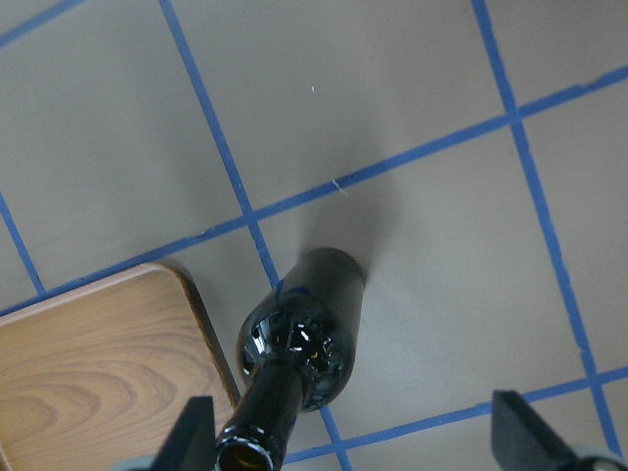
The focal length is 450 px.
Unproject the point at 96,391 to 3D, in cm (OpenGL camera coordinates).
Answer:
(-23.5, -16.7, -47.7)

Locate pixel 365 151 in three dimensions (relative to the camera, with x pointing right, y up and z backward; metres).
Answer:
(0.040, 0.070, -0.394)

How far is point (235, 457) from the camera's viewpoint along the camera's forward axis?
0.179 meters

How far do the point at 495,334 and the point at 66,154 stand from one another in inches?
17.14

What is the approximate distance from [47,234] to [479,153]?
16.55 inches

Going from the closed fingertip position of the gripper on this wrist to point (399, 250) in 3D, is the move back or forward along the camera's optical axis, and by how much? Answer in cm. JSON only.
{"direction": "forward", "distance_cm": 24.4}

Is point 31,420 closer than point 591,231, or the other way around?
point 591,231

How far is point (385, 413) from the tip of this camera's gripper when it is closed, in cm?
30.0

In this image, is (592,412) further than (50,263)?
No

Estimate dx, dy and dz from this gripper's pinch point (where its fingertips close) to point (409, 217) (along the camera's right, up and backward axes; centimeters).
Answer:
(6.8, 7.3, -23.8)

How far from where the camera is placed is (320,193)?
406 millimetres

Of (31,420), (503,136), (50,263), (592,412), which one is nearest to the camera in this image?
(503,136)

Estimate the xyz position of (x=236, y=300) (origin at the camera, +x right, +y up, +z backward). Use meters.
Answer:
(-0.080, -0.066, -0.436)

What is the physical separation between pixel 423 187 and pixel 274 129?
141 mm

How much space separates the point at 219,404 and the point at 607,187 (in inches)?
15.97

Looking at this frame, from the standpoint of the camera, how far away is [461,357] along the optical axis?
412 mm

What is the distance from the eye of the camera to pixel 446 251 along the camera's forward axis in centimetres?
39.8

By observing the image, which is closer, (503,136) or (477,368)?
(503,136)

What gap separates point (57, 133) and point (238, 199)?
0.190 meters

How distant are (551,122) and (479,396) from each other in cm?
24.9

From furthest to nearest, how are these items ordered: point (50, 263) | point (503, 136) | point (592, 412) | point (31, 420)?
point (31, 420) > point (50, 263) > point (592, 412) > point (503, 136)

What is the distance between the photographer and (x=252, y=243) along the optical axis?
424 mm

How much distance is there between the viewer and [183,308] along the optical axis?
444 millimetres

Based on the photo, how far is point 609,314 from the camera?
1.264 feet

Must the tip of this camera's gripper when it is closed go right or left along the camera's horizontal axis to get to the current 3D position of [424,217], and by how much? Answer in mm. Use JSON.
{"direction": "right", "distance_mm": 80}

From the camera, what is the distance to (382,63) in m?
0.379

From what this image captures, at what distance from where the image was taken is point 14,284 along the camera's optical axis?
1.550 ft
